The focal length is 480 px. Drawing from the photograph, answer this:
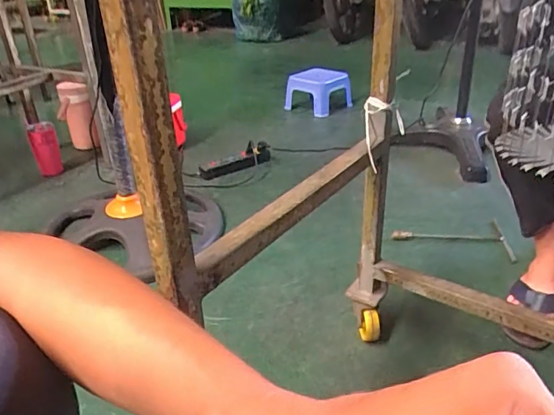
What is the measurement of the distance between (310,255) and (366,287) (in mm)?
312

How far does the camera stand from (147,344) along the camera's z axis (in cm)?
23.7

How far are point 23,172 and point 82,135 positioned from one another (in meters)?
0.242

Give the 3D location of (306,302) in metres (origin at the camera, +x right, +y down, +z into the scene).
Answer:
(0.067, 0.218, 1.104)

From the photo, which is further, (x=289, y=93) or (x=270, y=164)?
(x=289, y=93)

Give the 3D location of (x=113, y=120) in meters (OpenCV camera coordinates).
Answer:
(-0.382, -0.204, 1.126)

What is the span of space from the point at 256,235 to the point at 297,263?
64.7 cm

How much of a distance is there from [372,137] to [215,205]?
29.40 inches

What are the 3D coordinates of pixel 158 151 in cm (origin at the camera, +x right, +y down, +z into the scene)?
(-9.9, -4.7, 40.0)

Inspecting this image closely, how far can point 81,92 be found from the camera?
156.1 centimetres

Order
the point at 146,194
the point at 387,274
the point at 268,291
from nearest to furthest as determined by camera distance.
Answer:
the point at 146,194, the point at 387,274, the point at 268,291

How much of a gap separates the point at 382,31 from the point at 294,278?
62.0 centimetres

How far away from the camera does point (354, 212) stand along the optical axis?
1469mm

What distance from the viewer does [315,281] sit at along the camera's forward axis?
112.7 cm

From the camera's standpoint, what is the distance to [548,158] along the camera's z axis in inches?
25.48

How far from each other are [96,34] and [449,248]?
981mm

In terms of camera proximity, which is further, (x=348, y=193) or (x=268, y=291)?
(x=348, y=193)

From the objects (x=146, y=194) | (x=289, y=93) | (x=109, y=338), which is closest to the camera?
(x=109, y=338)

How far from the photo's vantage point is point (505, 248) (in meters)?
1.213

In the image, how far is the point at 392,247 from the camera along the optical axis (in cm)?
127.1

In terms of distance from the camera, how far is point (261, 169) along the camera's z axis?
163.7 cm

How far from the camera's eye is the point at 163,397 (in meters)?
0.221

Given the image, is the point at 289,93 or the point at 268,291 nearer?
the point at 268,291
